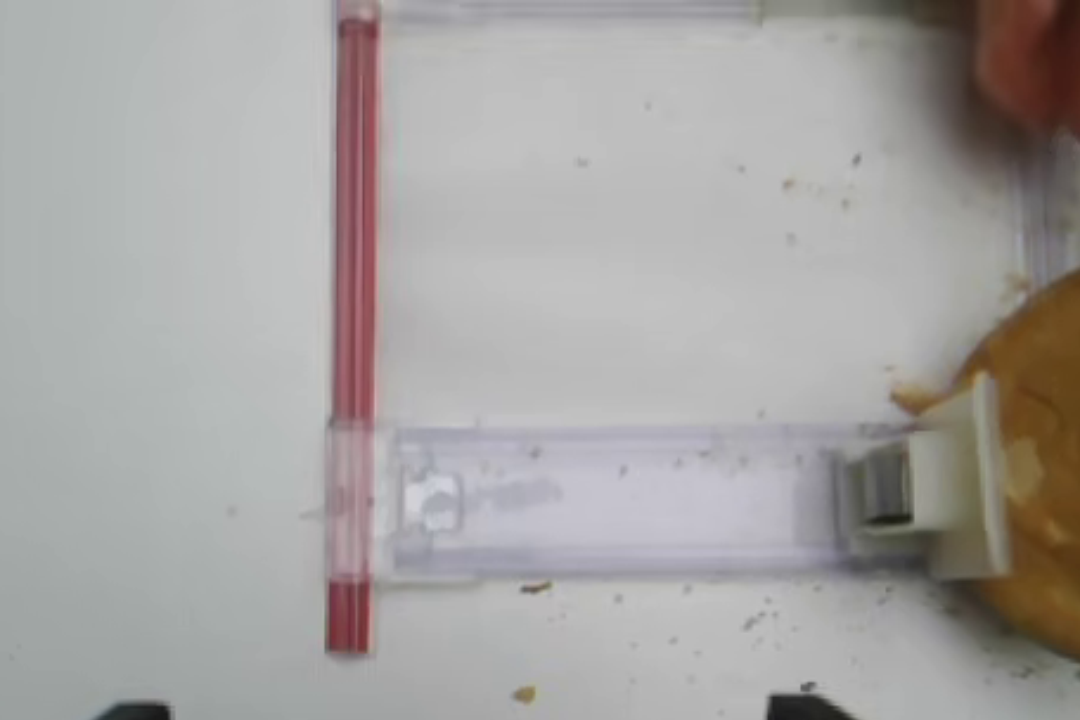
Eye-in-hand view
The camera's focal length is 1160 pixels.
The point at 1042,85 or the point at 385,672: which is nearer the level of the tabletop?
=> The point at 385,672.
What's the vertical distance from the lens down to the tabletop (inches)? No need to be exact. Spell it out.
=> Eleven inches.
